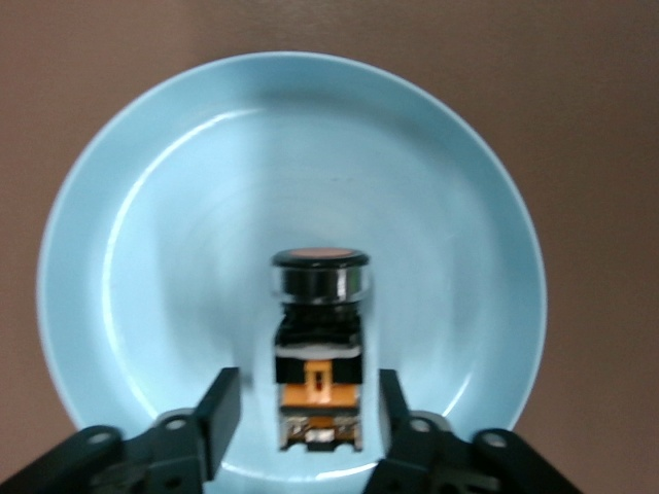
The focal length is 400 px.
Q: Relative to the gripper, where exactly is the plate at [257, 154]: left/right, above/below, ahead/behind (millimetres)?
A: 17 left; 99 up; 8 back
